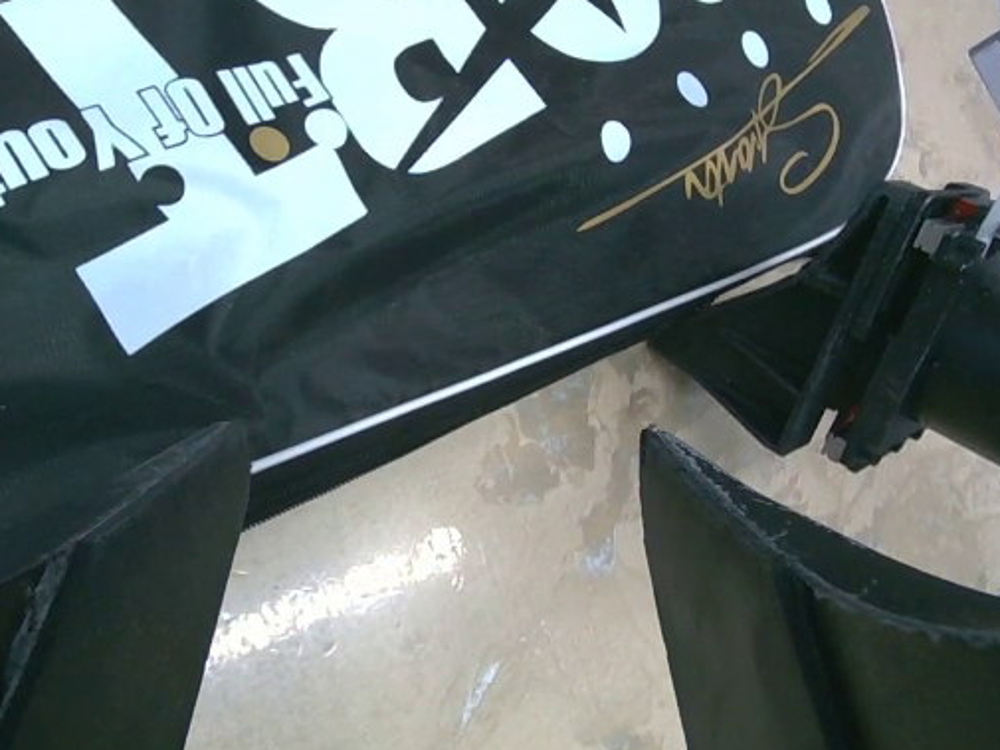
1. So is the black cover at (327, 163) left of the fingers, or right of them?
left
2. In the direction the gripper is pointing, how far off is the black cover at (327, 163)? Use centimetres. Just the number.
10.7
